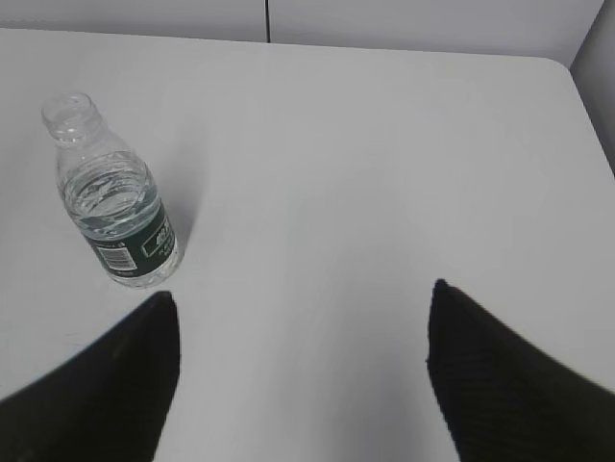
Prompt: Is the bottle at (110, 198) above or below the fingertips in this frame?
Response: above

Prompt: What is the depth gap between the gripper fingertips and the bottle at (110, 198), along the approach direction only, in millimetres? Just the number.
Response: 192

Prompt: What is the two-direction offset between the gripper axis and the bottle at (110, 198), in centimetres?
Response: left: 12.5 and down: 4.7

